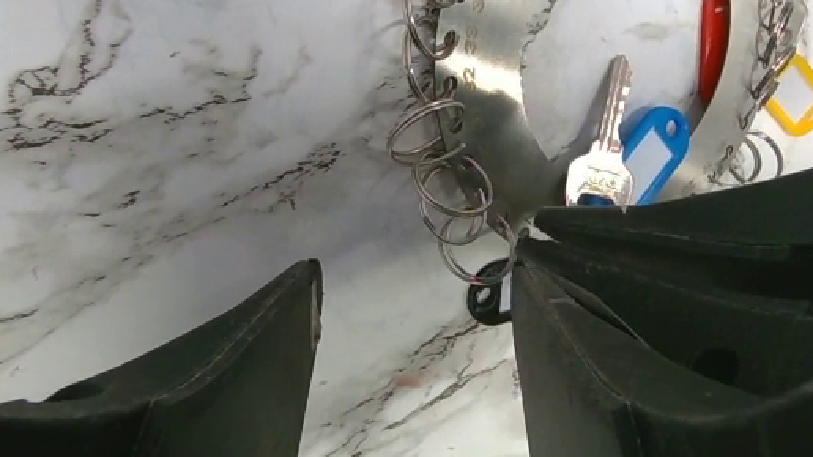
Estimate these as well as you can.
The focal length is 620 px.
If a reach ended at the yellow tag seen at <805, 125> instead of the silver key seen at <599, 175>, which way must the arm go to fix it, right or left? left
Reading the image from left to right, which do you come to first, the yellow tag seen at <805, 125> or the silver key seen at <599, 175>? the silver key
